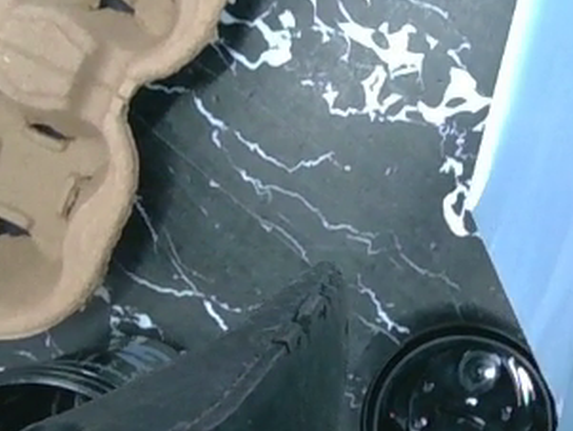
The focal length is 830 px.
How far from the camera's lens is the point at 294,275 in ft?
1.248

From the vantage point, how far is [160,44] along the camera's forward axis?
1.093 feet

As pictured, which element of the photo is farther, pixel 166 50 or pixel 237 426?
pixel 166 50

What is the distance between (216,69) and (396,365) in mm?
152

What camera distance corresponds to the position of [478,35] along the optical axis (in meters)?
0.356

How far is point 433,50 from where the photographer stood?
0.360 metres

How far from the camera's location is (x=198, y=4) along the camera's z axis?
0.327m

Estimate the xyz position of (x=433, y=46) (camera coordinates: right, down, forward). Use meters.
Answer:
(0.065, -0.075, 0.360)

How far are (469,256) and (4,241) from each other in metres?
0.199

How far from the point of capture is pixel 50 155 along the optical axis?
0.386 m

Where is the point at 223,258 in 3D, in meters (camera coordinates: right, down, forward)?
(-0.026, 0.019, 0.385)

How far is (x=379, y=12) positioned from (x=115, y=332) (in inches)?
7.29

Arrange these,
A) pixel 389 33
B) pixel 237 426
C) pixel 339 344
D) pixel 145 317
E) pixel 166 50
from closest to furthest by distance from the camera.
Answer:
pixel 237 426, pixel 339 344, pixel 166 50, pixel 389 33, pixel 145 317

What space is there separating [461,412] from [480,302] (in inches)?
2.00

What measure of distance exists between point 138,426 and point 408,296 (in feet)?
0.984

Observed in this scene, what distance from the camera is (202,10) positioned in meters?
0.327

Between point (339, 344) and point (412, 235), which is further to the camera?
point (412, 235)

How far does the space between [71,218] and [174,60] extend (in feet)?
0.314

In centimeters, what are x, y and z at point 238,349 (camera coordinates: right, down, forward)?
(-0.5, 1.6, 10.5)

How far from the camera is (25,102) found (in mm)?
343

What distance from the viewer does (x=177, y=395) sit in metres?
0.091

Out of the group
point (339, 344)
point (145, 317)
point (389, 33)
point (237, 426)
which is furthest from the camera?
point (145, 317)

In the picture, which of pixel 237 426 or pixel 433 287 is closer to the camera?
pixel 237 426
